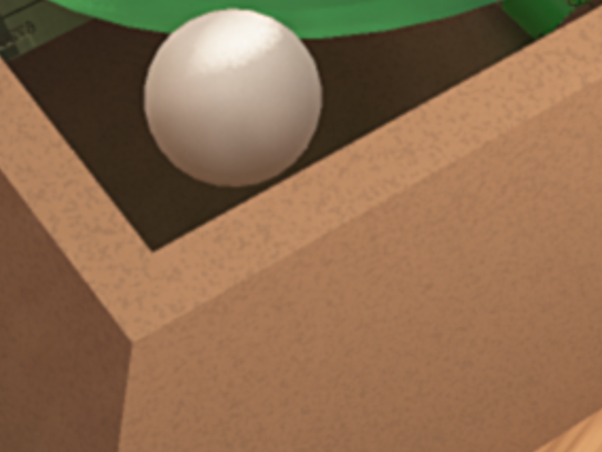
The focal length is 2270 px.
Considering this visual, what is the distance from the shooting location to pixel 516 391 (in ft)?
1.970

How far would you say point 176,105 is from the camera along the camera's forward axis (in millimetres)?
498

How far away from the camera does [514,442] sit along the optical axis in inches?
25.19

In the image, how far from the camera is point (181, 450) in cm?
47.4
